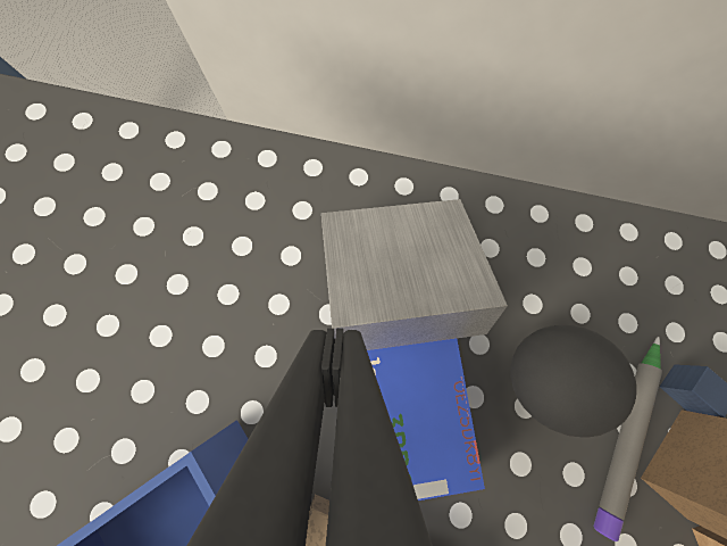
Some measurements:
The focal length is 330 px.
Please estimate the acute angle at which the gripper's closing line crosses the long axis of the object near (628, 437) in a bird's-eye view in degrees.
64
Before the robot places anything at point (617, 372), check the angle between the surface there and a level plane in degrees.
16
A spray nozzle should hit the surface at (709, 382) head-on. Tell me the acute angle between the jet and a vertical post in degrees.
0
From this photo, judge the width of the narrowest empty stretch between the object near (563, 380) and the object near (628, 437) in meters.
0.04
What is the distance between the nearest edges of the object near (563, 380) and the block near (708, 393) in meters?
0.06
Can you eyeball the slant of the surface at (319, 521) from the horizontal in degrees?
1
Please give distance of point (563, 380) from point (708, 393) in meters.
0.13
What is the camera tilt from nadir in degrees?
13
